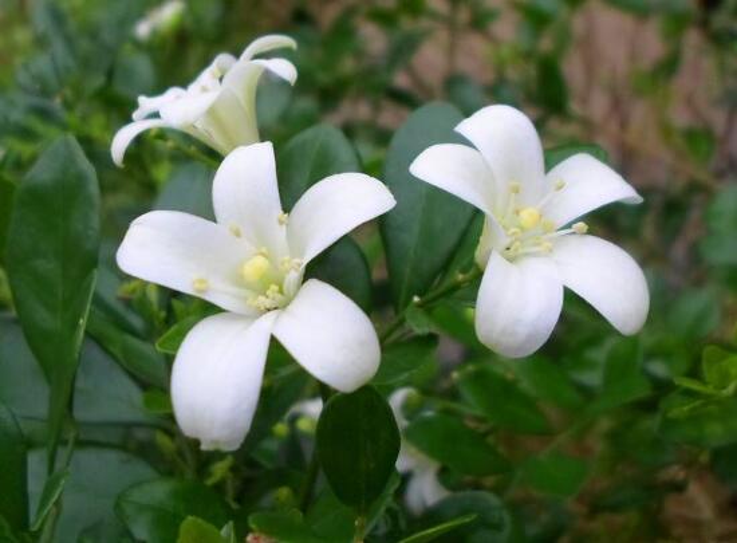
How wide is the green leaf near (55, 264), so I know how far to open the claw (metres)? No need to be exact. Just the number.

0.01

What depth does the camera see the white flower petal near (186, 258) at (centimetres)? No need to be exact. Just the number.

17

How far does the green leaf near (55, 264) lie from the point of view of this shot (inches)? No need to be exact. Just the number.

7

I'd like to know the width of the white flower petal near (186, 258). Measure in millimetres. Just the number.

8

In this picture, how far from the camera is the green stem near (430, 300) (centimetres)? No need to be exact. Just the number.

18

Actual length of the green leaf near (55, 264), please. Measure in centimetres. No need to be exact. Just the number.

4

